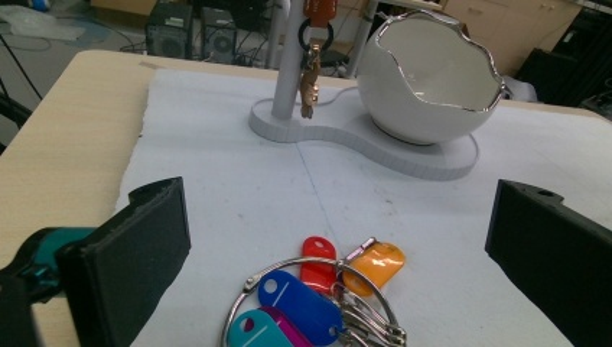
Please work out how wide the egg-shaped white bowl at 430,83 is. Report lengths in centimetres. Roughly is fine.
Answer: Maybe 13 centimetres.
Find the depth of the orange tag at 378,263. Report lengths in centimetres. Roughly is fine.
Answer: 19 centimetres, roughly.
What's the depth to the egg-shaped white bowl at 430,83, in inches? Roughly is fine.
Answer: Somewhere near 14 inches.
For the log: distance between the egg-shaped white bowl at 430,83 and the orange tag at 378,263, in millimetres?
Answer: The distance is about 246 millimetres.
